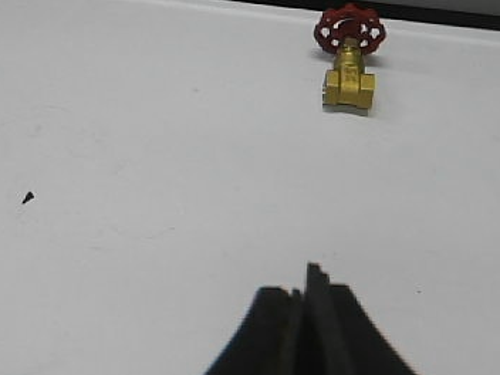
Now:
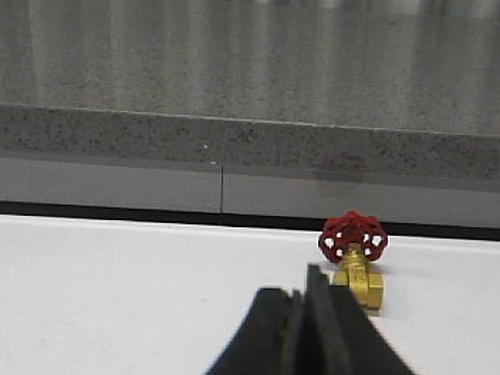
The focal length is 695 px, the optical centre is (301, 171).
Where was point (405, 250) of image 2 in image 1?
[403, 39]
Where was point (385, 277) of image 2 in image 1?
[378, 75]
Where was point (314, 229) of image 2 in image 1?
[310, 8]
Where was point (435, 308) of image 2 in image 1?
[423, 110]
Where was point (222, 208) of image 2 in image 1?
out of view
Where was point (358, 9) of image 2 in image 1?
out of view
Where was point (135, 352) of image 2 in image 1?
[128, 146]
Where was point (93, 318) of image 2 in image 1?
[85, 105]
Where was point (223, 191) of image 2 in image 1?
out of view
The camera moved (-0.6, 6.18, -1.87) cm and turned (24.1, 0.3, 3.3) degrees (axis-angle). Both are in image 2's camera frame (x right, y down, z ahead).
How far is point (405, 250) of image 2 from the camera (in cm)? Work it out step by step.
In image 1: (403, 39)
Lens distortion: small
Corrected for the turn = (403, 39) rotated by (-24.1, -0.3, -3.3) degrees = (401, 330)
Disparity in y = 330 - 250 = 80 px
Pixels from centre = 330 - 171 = 159 px
Depth = (focal length * move down - pixels from centre * move ahead) / disparity = (695 * 6.18 - 159 * (-1.87)) / 80 = (4295.1 - (-297.33)) / 80 = 4592.43 / 80 = 57.4 cm
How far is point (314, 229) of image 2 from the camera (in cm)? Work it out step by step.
In image 1: (310, 8)
Lens distortion: small
Corrected for the turn = (310, 8) rotated by (-24.1, -0.3, -3.3) degrees = (305, 305)
Disparity in y = 305 - 229 = 76 px
Pixels from centre = 305 - 171 = 134 px
Depth = (focal length * move down - pixels from centre * move ahead) / disparity = (695 * 6.18 - 134 * (-1.87)) / 76 = (4295.1 - (-250.58)) / 76 = 4545.68 / 76 = 59.8 cm
